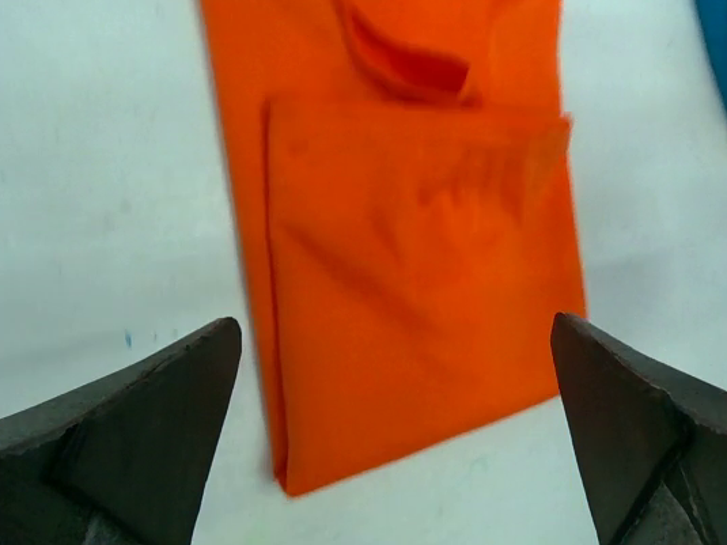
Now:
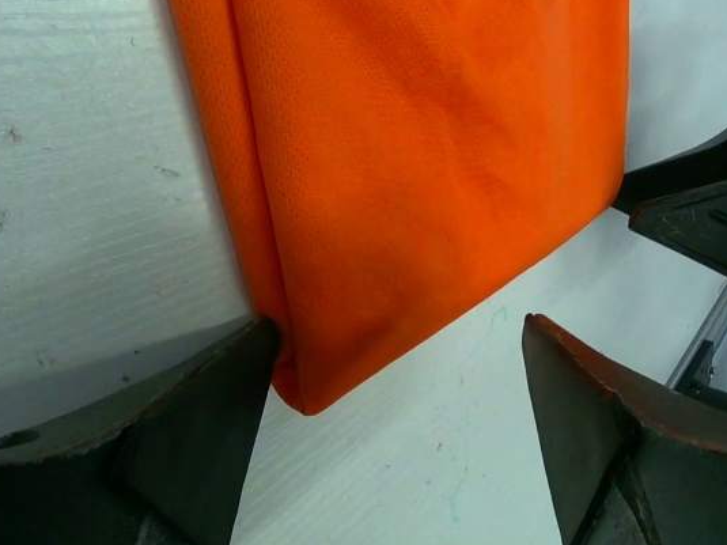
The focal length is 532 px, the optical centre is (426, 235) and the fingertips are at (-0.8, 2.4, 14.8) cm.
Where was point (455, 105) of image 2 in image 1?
[407, 320]
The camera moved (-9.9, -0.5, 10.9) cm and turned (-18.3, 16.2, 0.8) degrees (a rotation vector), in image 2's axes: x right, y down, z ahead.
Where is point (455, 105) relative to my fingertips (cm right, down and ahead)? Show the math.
In image 1: (407, 320)
Lens distortion: small
Without the rotation = (407, 320) rotated by (18.3, -16.2, -0.8) degrees = (249, 149)
Shift in x = 249 - 455 = -206 px
Pixels from centre = 249 - 426 = -177 px
Depth = (focal length * move right - pixels from centre * move ahead) / shift = (532 * (-9.9) - (-177) * 10.9) / (-206) = (-5266.8 - (-1929.3)) / (-206) = -3337.5 / (-206) = 16.2 cm
Right of the camera = (x - centre x) * depth / focal length = (455 - 426) * 16.2 / 532 = 0.9 cm
Down from the camera = (y - centre y) * depth / focal length = (105 - 235) * 16.2 / 532 = -4.0 cm
From the fingertips = (right, down, depth) - fingertips = (0.9, -4.0, 16.2) - (-0.8, 2.4, 14.8) = (1.7, -6.4, 1.4) cm
Is that point where the fingertips would close? no
